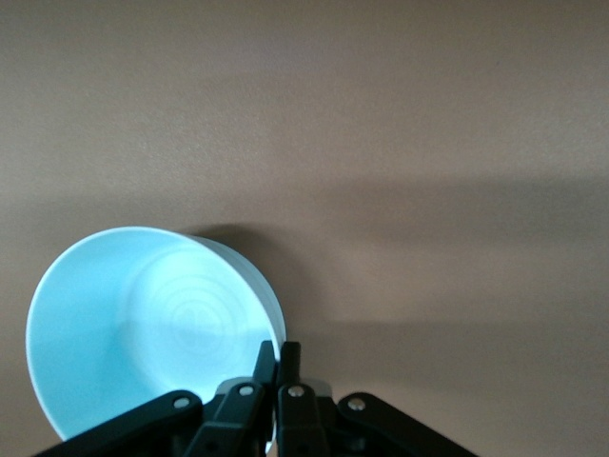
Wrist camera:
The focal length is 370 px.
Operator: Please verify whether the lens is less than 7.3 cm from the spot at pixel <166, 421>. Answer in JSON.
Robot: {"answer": false}
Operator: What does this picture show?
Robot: It shows a black gripper at the rim of a light blue, round container on a plain brownish-grey surface.
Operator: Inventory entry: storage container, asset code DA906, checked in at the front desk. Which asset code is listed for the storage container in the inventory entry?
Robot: The listed asset code is DA906.
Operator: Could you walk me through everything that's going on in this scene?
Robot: A round, pale blue container with an open top sits at the lower left on a plain brownish-grey surface. A black gripper with visible screws reaches in from the bottom edge, its fingertips close together by the container's rim. Soft shadows stretch across the otherwise empty surface to the right.
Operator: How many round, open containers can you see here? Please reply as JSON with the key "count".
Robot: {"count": 1}
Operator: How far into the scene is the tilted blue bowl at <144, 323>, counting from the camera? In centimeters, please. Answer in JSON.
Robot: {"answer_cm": 18.8}
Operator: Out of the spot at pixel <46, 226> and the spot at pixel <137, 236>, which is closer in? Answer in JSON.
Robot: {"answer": "spot at pixel <137, 236>"}
